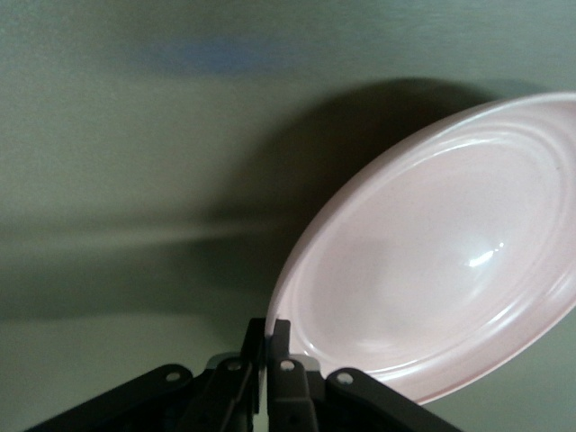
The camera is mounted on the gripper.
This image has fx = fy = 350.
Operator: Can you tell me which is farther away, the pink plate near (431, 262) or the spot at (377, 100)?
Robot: the pink plate near (431, 262)
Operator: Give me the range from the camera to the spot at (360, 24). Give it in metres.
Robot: around 0.123 metres
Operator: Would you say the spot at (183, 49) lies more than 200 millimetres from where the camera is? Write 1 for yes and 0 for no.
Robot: 0
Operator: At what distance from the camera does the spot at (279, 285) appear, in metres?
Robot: around 0.138 metres
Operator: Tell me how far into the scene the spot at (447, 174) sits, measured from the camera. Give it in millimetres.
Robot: around 156 millimetres
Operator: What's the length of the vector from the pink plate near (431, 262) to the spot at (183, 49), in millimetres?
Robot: around 154 millimetres
